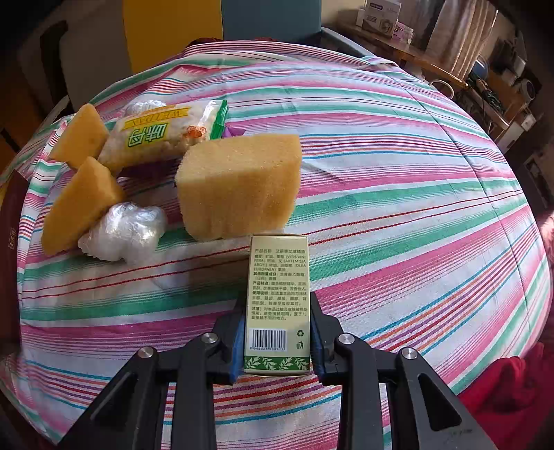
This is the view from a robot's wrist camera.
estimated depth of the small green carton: 9.6 centimetres.
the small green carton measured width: 2.9 centimetres.
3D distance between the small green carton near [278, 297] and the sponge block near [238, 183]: 5.8 centimetres.
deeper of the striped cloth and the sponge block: The striped cloth.
